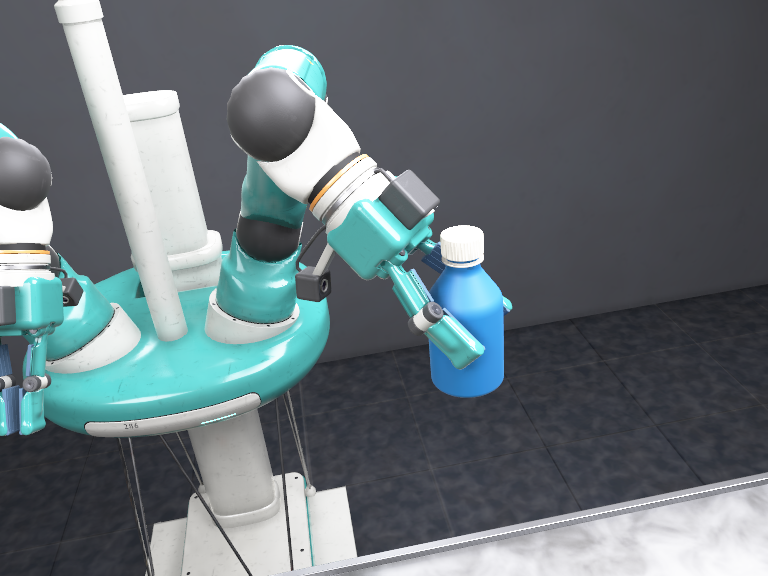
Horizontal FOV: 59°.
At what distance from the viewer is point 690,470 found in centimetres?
193.5

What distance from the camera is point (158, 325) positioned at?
114.0cm

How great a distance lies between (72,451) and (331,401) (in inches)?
34.55

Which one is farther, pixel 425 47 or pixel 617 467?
pixel 425 47

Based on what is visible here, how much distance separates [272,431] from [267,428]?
26mm

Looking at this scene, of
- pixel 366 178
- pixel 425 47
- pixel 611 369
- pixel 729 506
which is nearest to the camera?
pixel 366 178

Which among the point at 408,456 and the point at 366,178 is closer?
the point at 366,178

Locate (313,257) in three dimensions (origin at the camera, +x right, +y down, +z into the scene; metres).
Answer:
(-0.247, -0.107, 2.374)

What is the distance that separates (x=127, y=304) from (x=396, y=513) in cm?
100.6

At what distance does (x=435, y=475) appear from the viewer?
201.3 cm

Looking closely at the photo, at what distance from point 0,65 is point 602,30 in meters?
1.82

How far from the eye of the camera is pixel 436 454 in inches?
82.29

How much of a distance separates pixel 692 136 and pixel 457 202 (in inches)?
34.32

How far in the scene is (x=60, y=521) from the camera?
78.55 inches

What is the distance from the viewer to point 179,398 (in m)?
1.05

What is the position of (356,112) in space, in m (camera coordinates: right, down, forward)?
(-0.088, -0.560, 2.165)

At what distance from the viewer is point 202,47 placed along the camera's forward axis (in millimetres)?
2000

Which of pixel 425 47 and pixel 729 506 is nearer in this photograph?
pixel 729 506

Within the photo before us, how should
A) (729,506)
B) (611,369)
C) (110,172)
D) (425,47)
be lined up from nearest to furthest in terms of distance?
(729,506), (110,172), (425,47), (611,369)

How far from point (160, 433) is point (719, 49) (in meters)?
2.16

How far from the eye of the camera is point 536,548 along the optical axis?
845 millimetres

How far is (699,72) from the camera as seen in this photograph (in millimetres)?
2298

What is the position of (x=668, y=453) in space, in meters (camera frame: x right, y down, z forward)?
(0.840, 0.489, 2.001)
